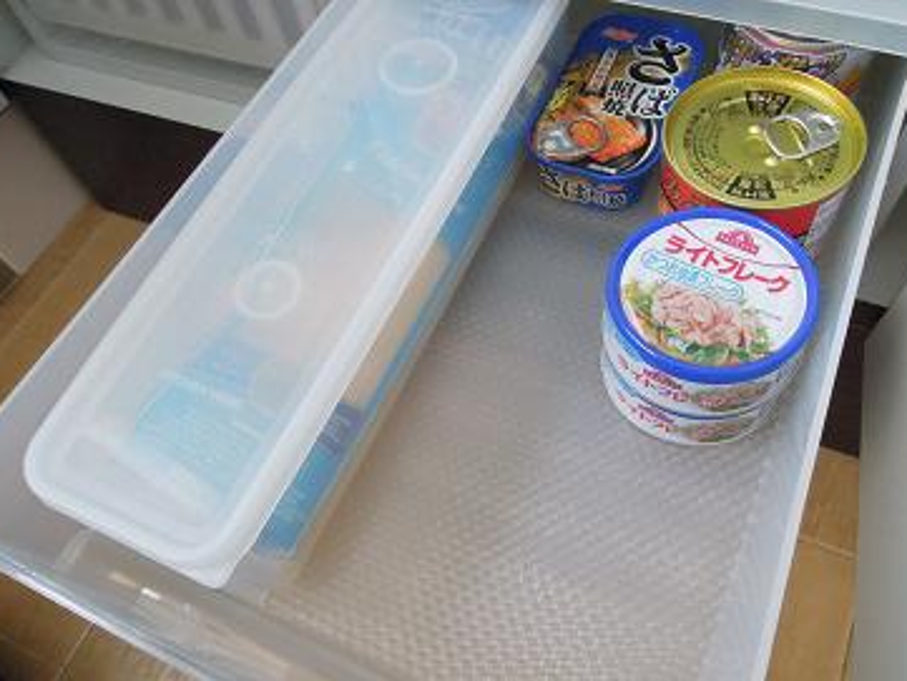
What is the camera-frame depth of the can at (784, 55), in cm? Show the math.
Edges: (720, 44), (865, 71)
True size across the view ≈ 7.3 cm
Apparent size = √((865 - 720)² + (71 - 44)²) = 147 px
Focal length ≈ 700 px
Distance = focal length × true size / apparent size = 700 × 7.3 / 147 = 34.8 cm
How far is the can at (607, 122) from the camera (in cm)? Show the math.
Edges: (657, 16), (570, 202)
True size across the view ≈ 10.5 cm
Apparent size = √((657 - 570)² + (202 - 16)²) = 205 px
Distance = focal length × true size / apparent size = 700 × 10.5 / 205 = 35.9 cm
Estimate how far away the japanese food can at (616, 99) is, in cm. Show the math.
Edges: (662, 17), (570, 201)
True size across the view ≈ 10.6 cm
Apparent size = √((662 - 570)² + (201 - 17)²) = 206 px
Distance = focal length × true size / apparent size = 700 × 10.6 / 206 = 36.0 cm
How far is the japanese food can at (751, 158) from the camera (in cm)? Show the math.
Edges: (664, 120), (858, 172)
True size across the view ≈ 8.9 cm
Apparent size = √((858 - 664)² + (172 - 120)²) = 201 px
Distance = focal length × true size / apparent size = 700 × 8.9 / 201 = 31.0 cm
